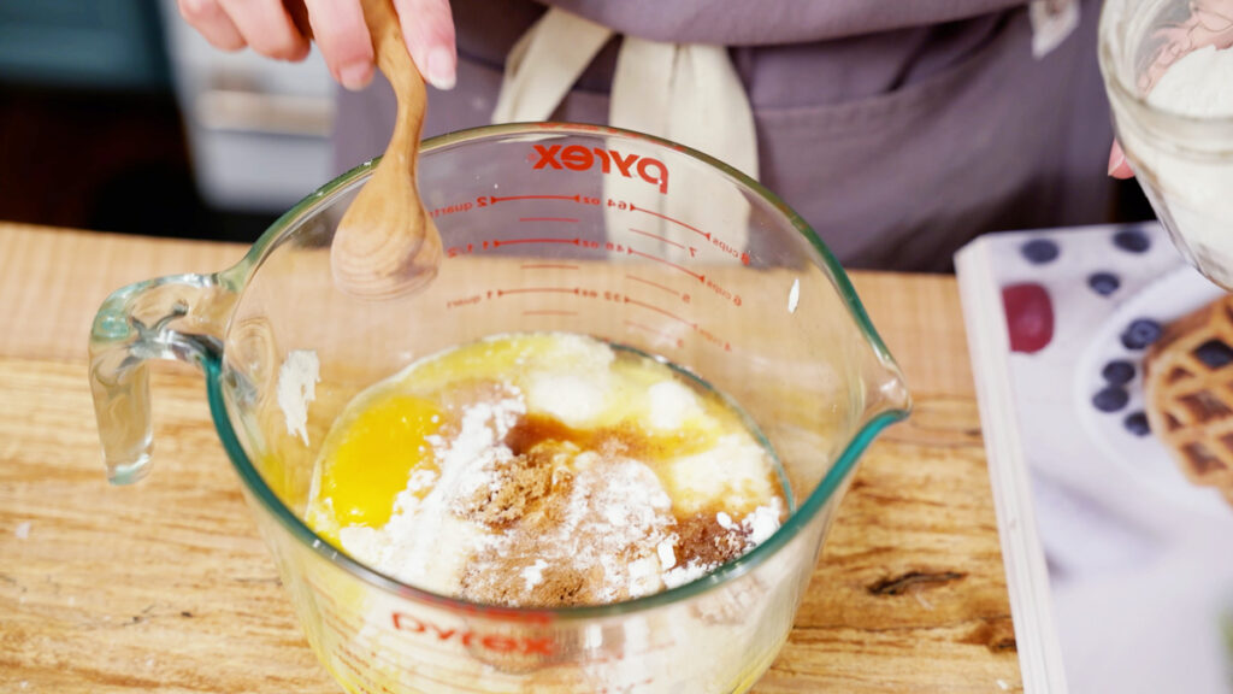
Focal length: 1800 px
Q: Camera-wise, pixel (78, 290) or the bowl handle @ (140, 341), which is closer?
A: the bowl handle @ (140, 341)
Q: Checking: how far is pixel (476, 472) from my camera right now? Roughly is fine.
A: 607 mm
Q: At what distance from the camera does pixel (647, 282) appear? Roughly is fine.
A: 687 mm
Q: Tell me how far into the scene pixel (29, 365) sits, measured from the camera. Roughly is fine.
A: 700 mm
